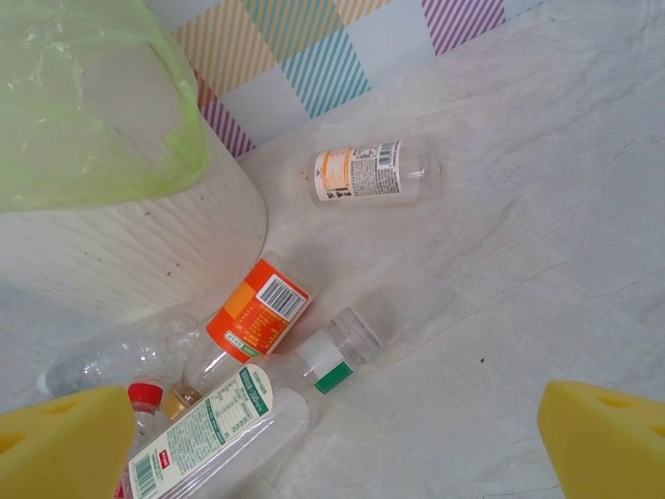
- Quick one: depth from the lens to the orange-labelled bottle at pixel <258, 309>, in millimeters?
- About 326 mm.
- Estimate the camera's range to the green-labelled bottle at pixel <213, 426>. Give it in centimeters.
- Depth: 27.5 cm.
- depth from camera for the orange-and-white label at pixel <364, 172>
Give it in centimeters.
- Somewhere near 36.0 cm.
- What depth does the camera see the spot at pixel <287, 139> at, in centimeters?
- Somewhere near 53.0 cm.
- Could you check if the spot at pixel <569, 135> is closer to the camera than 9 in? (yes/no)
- No.
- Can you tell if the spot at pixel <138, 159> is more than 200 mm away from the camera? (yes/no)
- Yes.
